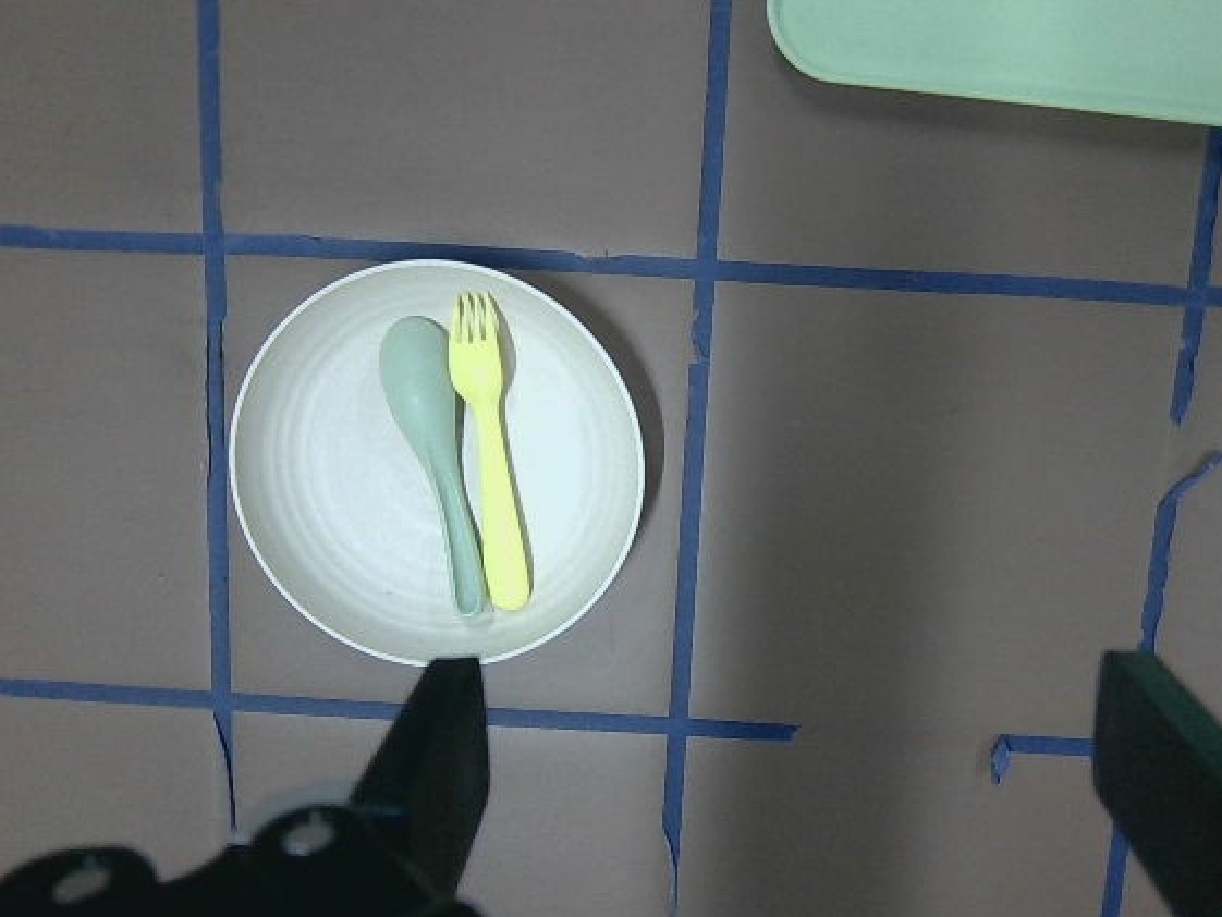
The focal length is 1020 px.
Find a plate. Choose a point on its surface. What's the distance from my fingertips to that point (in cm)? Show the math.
Where the fingertips would meet: pixel (788, 681), depth ≈ 15.9 cm
Plate: pixel (332, 493), depth ≈ 51.2 cm
Ahead = object depth - fingertip depth = 51.2 - 15.9 = 35.3 cm
Right of the fingertips ≈ -20.4 cm
Down from the fingertips ≈ -0.9 cm
Total distance = sqrt(ahead^2 + right^2 + down^2) = sqrt(35.3^2 + (-20.4)^2 + (-0.9)^2) = 40.8 cm
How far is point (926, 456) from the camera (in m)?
0.508
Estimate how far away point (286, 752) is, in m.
0.540
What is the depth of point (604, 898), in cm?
55.3
